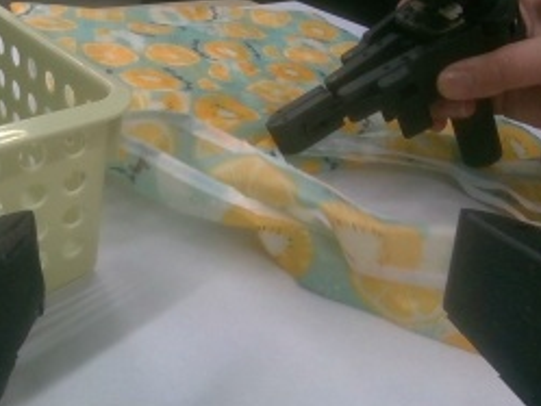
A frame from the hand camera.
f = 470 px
The spot at x=292, y=381 is how far from the spot at x=400, y=387? (in m) Tell me briefly.
=> About 0.043 meters, straight-line.
Range to the spot at x=292, y=381? (in m) Tell me briefly.
=> Roughly 0.178 meters.
What distance is the spot at x=303, y=127 from the camera at? (in m) Tell me briefly.
=> 0.268 meters.
